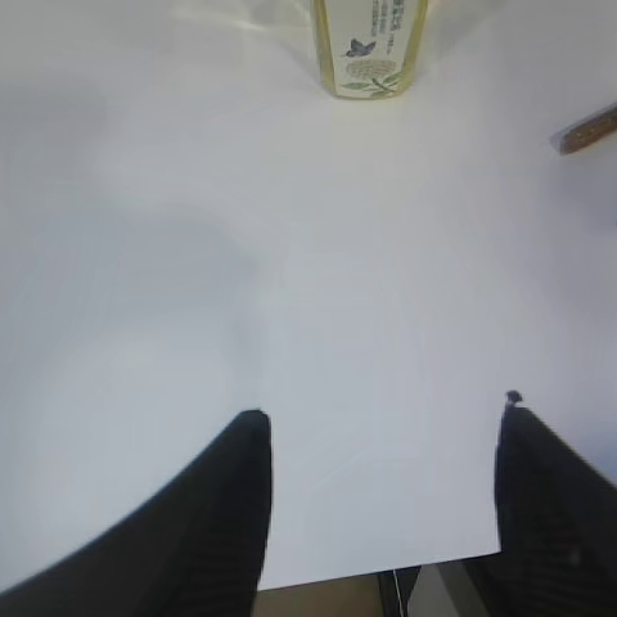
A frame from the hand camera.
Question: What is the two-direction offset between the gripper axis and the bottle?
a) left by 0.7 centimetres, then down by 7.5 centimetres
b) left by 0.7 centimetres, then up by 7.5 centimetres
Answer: b

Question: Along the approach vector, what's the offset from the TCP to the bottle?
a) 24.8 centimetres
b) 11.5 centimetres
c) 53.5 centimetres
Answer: a

